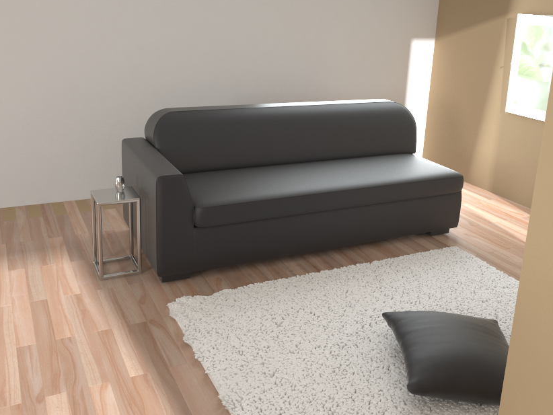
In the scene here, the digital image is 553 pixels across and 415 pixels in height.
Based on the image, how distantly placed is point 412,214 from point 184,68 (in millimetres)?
2120

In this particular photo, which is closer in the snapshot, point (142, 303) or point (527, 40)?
point (142, 303)

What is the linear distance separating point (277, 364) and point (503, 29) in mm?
3648

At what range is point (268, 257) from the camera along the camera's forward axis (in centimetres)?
367

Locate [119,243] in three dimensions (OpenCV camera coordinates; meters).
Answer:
(-1.03, 0.23, 3.94)

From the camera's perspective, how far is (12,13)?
13.2 feet

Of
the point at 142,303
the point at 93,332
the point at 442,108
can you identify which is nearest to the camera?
the point at 93,332

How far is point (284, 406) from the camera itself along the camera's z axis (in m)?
2.45

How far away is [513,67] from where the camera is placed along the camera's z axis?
4.81 metres

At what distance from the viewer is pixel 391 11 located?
5335 millimetres

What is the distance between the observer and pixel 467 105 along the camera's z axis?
540 centimetres

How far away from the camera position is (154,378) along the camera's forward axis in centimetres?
264

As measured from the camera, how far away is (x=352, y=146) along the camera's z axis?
4354 millimetres

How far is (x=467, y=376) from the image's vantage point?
2.45 metres

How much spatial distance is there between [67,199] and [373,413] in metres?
3.10

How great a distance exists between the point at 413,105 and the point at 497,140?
3.23ft

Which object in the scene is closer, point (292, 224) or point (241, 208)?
point (241, 208)

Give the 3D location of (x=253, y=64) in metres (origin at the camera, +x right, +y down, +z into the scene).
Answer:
(-0.19, -1.21, 4.92)

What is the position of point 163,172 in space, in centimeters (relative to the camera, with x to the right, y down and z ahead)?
(-62, -19, 325)

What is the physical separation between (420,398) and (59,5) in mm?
3486

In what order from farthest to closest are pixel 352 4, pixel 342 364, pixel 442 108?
pixel 442 108 > pixel 352 4 > pixel 342 364

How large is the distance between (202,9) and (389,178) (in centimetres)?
203

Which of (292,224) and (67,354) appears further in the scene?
(292,224)
